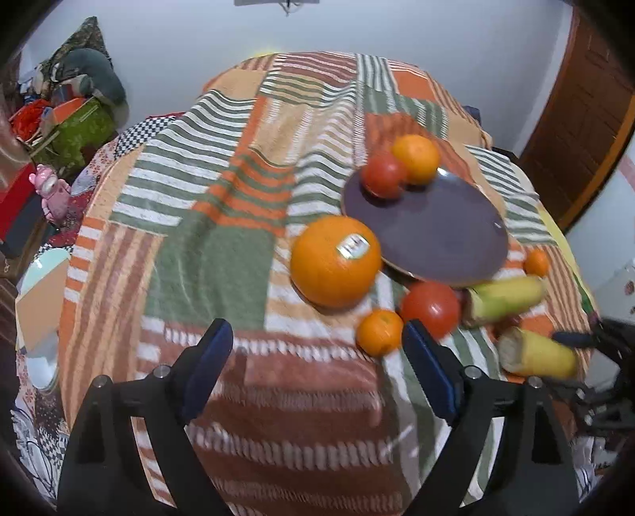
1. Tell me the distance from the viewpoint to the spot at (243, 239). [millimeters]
207mm.
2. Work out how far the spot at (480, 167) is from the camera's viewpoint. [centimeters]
31.7cm.
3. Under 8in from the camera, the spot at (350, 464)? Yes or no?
Yes.
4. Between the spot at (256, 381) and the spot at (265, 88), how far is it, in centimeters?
45.8cm.
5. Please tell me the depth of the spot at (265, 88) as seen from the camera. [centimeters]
36.8cm.
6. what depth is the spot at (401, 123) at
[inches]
13.9in.
